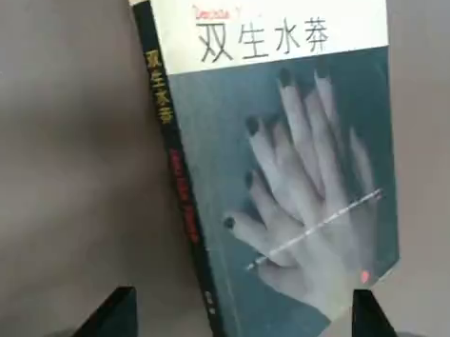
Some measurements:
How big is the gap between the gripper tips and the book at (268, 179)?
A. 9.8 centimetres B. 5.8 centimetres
B. 5.8 centimetres
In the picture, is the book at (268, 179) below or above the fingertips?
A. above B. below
A. above
